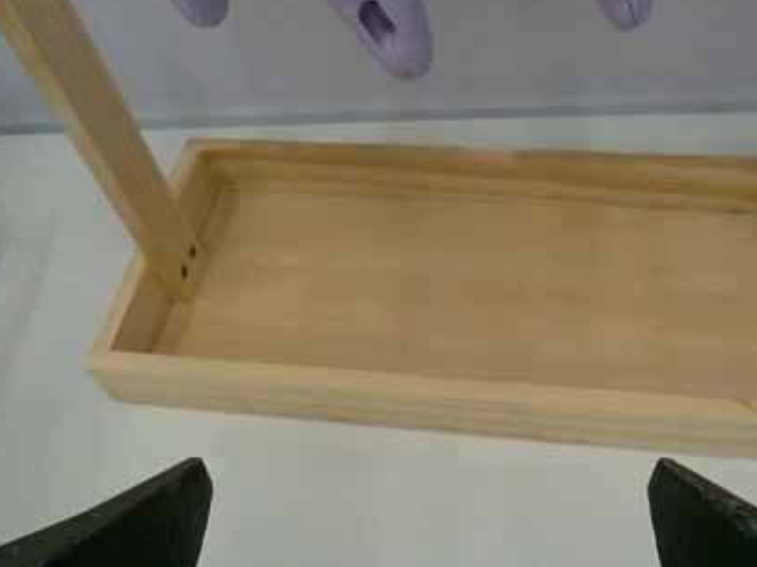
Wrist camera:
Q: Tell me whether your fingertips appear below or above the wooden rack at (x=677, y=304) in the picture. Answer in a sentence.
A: The fingertips appear below the wooden rack at (x=677, y=304) in the picture.
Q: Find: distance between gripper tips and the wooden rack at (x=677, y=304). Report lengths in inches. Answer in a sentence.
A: From the fingertips, the distance to the wooden rack comes to 17.4 in.
